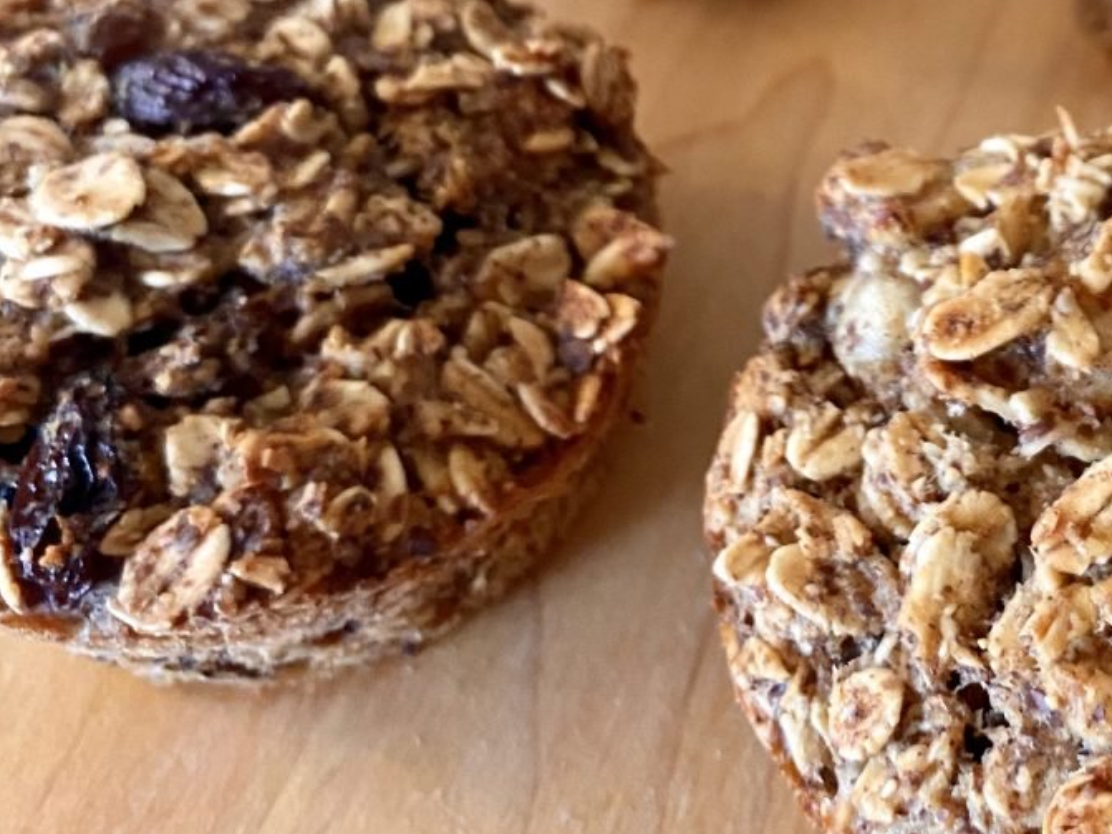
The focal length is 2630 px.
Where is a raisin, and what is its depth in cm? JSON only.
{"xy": [196, 92], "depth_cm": 23.5}
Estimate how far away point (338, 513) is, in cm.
21.8
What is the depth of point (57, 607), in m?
0.216
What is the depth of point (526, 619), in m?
0.251
